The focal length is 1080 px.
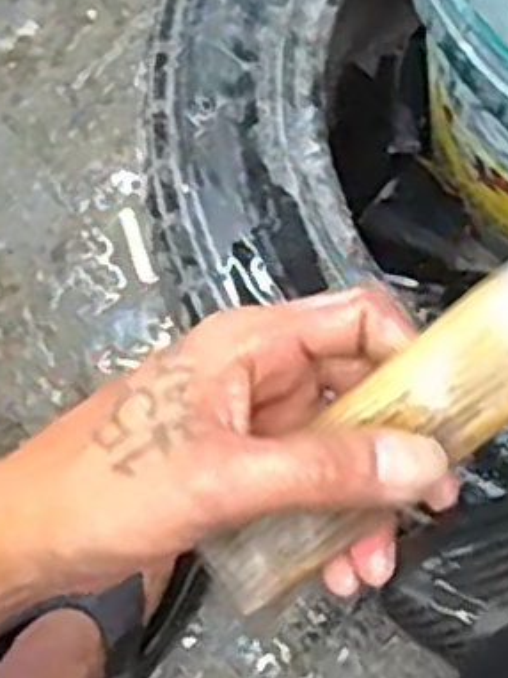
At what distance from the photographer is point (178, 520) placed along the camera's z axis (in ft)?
1.027

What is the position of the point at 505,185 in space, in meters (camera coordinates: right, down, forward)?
(0.145, -0.089, 0.608)

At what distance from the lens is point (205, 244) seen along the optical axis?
0.558m

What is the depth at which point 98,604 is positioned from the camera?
66.9cm

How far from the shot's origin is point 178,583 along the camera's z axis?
70.2 cm

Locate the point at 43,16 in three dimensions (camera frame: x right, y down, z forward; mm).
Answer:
(-174, -267, 883)

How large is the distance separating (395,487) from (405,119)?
0.477 metres

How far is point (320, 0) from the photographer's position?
1.998 ft

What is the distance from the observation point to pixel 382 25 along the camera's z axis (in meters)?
0.797

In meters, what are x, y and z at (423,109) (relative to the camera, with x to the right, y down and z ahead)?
(0.119, -0.161, 0.736)

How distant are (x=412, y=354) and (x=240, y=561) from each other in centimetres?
9.0

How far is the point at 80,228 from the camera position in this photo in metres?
0.817

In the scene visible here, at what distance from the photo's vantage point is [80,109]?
2.775 ft

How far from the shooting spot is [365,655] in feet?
2.338
